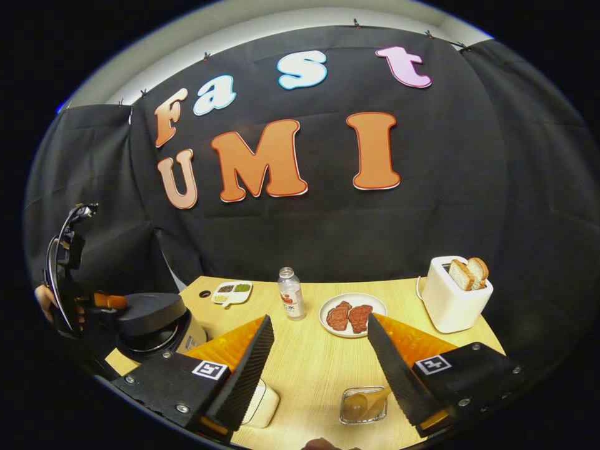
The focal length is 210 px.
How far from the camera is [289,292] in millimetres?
504

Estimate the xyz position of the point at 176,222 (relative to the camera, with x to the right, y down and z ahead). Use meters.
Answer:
(-0.638, -0.020, 0.900)

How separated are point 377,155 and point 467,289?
1.680ft

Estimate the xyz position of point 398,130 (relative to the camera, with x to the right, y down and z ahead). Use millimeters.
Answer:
(314, -353, 536)

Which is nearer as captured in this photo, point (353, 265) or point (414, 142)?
point (414, 142)

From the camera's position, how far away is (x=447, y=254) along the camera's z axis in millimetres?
615

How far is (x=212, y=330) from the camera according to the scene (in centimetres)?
51.0

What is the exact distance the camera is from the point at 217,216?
0.807m

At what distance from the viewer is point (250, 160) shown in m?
0.685

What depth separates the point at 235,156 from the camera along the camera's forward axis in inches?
27.29

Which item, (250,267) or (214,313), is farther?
(250,267)

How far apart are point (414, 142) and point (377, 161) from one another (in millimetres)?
153

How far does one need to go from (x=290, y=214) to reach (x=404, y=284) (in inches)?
19.72

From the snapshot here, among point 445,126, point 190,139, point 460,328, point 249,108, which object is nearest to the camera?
point 460,328

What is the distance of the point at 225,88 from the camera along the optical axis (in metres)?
0.608

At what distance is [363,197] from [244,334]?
23.98 inches

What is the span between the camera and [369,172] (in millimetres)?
606
